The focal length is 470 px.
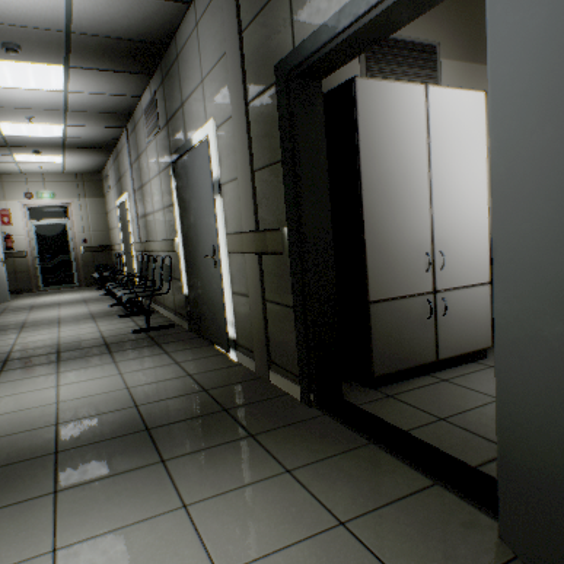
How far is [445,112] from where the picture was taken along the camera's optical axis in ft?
11.0

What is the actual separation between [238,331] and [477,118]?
2689 mm

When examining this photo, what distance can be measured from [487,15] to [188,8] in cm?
388

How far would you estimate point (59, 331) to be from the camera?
6.92m

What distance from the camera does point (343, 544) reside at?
5.54 ft

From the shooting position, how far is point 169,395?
359cm

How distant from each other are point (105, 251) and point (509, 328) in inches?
571

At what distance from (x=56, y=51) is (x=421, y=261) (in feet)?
15.3

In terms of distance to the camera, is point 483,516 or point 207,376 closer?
point 483,516

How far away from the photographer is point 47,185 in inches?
547

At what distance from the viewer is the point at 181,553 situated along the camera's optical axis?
1755mm

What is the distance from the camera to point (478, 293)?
11.8ft

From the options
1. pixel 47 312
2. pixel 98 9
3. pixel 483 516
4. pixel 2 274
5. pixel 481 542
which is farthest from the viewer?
pixel 2 274

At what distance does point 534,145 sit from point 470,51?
3675 mm

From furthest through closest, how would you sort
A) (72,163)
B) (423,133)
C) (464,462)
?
(72,163) > (423,133) > (464,462)

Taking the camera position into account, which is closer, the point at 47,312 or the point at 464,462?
the point at 464,462

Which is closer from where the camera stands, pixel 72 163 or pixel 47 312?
pixel 47 312

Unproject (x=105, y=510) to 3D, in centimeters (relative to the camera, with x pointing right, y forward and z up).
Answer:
(-77, 210, -101)

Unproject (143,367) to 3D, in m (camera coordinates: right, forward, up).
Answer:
(-1.27, 4.47, -0.81)

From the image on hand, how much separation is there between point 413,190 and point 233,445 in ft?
6.81

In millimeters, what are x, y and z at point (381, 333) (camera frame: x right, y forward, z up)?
(707, 3221, -361)

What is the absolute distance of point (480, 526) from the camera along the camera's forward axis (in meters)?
1.69

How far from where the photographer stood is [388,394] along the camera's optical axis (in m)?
3.16
